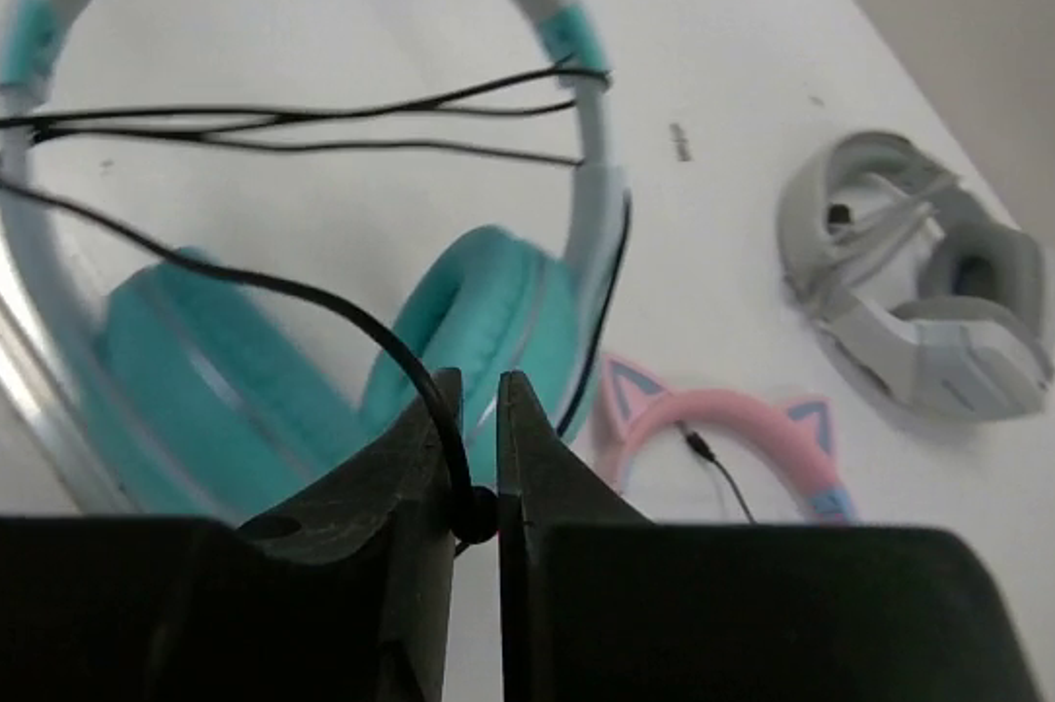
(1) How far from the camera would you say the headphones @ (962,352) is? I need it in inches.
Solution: 19in
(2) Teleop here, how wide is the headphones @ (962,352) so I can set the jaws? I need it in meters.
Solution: 0.21m
